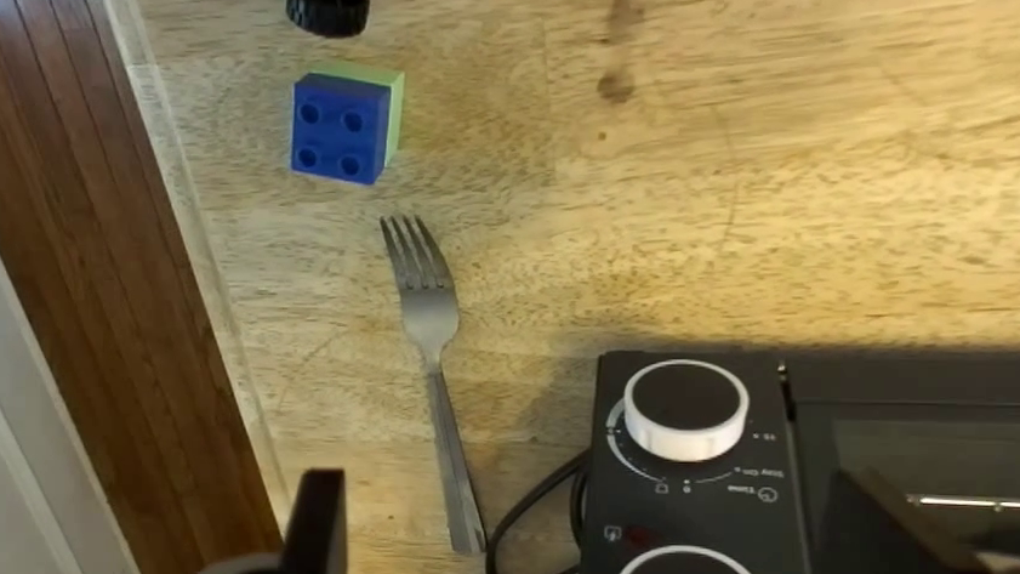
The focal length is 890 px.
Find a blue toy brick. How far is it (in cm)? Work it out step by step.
Location: (341, 106)
Opposite edges: (333, 178), (344, 79)
Apparent span = √((344 − 333)² + (178 − 79)²) = 100 px
Actual span ≈ 3.6 cm
Distance from the camera = focal length × actual span / apparent span = 890 × 3.6 / 100 = 32.0 cm
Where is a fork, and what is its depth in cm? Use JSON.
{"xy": [427, 291], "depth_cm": 39.9}
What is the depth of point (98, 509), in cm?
199.7
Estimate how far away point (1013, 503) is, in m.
0.302
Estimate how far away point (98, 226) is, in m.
1.585
